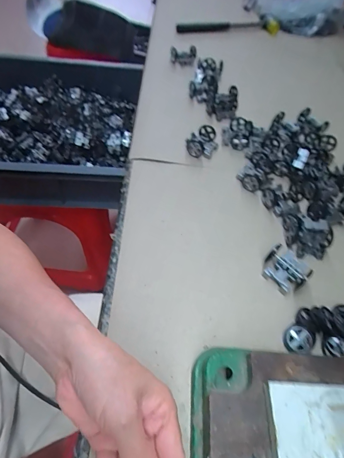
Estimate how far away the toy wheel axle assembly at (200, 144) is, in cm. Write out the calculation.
Opposite edges: (206, 124), (206, 158)
True span ≈ 5.0 cm
Span in pixels = 158 - 124 = 34 px
Focal length ≈ 310 px
Depth = focal length × true span / span in pixels = 310 × 5.0 / 34 = 45.6 cm
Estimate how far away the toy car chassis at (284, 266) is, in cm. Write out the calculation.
Opposite edges: (267, 254), (303, 285)
True span ≈ 5.3 cm
Span in pixels = √((303 - 267)² + (285 - 254)²) = 48 px
Depth = focal length × true span / span in pixels = 310 × 5.3 / 48 = 34.2 cm
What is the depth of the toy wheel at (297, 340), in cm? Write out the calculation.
Opposite edges: (282, 339), (315, 339)
True span ≈ 3.2 cm
Span in pixels = 315 - 282 = 33 px
Depth = focal length × true span / span in pixels = 310 × 3.2 / 33 = 30.1 cm
